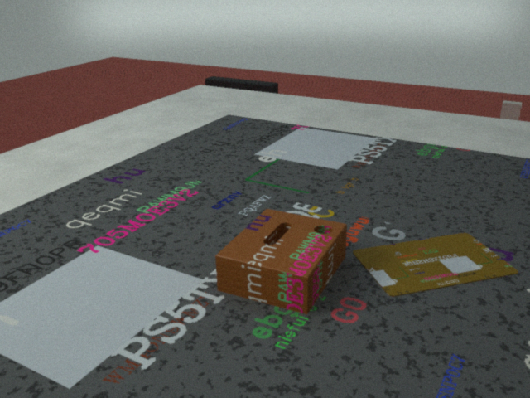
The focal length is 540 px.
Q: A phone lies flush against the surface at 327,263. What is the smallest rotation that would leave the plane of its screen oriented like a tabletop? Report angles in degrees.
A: Approx. 90 degrees
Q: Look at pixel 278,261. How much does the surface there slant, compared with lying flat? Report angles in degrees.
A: Approx. 0 degrees
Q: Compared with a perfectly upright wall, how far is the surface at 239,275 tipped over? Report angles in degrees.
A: Approx. 0 degrees
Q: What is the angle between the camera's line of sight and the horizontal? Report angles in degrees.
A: Approx. 24 degrees
